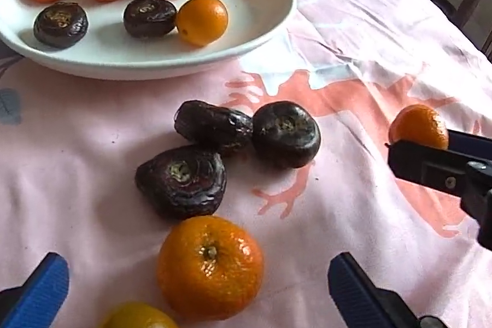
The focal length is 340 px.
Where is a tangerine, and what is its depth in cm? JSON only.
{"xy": [211, 263], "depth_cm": 12.4}
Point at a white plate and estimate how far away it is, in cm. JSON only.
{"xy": [259, 4], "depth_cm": 27.0}
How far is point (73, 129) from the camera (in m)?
0.19
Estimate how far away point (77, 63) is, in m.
0.18
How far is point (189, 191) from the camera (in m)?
0.15
